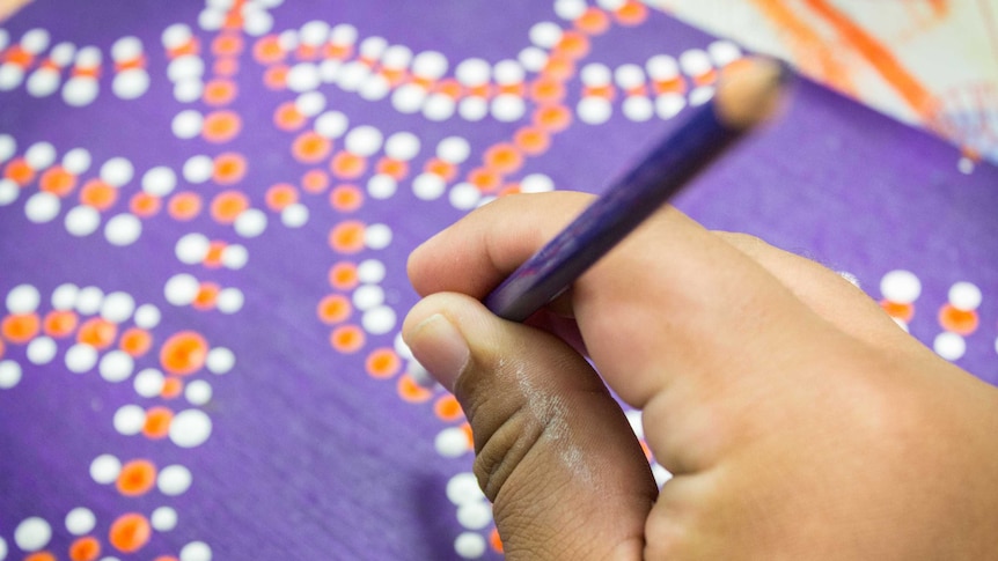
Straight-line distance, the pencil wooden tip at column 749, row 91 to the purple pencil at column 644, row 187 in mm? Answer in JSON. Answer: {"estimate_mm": 28}
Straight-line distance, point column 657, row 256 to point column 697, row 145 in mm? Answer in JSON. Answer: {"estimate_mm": 53}
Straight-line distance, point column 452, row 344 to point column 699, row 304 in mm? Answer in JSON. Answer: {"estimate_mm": 58}
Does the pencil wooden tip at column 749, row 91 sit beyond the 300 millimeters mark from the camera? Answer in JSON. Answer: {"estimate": false}
